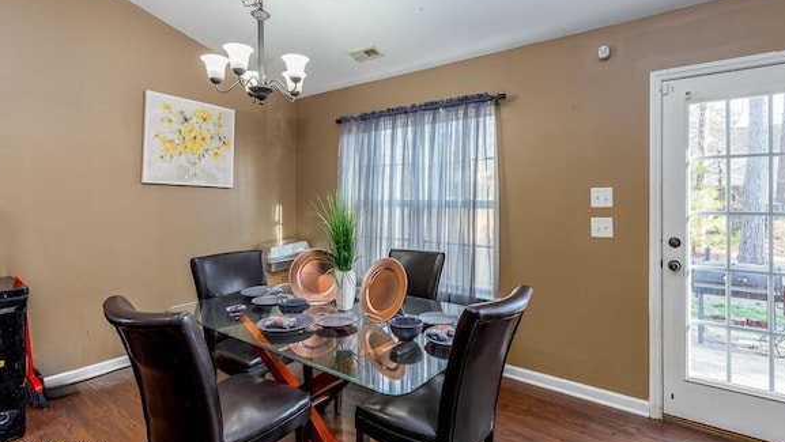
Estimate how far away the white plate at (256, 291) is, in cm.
248.9
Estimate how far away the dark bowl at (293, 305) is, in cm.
217.6
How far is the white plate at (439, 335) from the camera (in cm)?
183.6
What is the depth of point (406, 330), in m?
1.855
